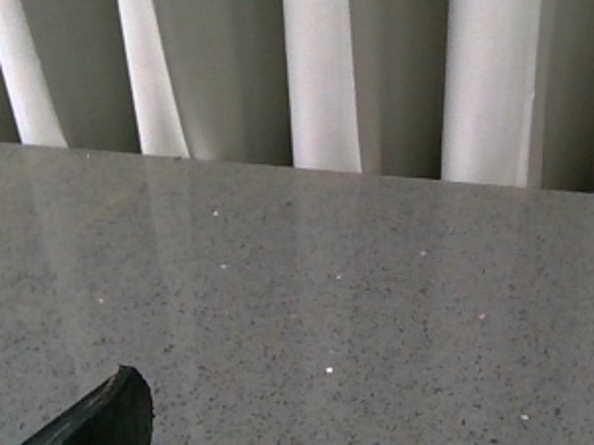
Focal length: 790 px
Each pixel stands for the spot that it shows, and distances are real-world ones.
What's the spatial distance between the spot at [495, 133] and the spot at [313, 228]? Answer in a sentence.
distance from the spot at [495, 133] to the spot at [313, 228] is roughly 0.170 m

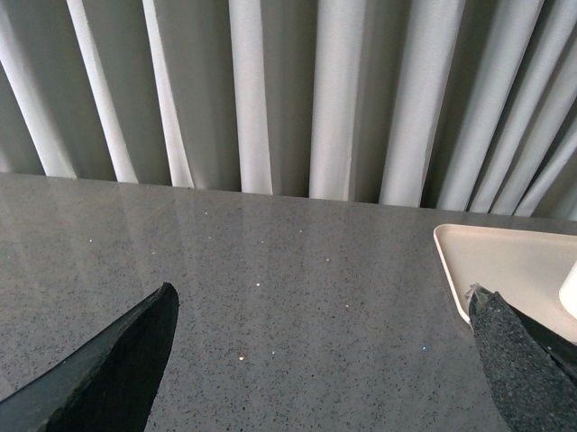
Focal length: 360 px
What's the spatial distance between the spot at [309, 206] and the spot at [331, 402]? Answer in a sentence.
distance from the spot at [309, 206] to the spot at [331, 402] is roughly 0.371 m

